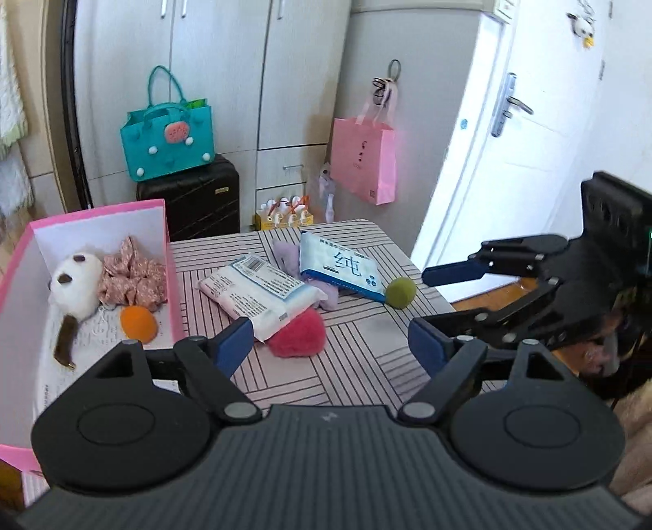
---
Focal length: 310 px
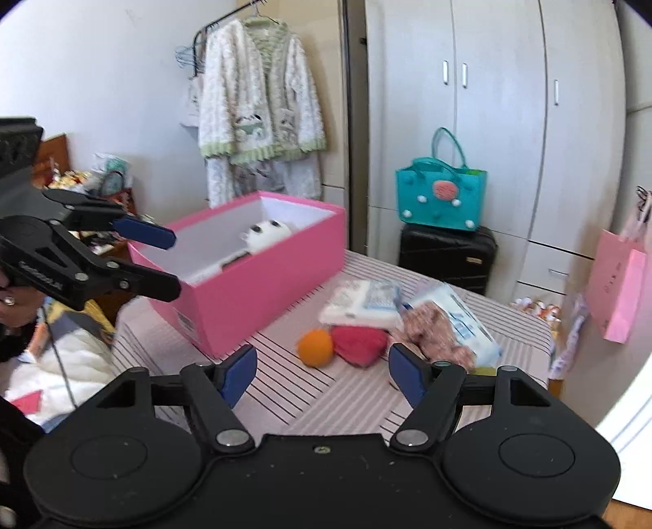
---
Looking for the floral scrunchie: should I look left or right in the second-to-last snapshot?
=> left
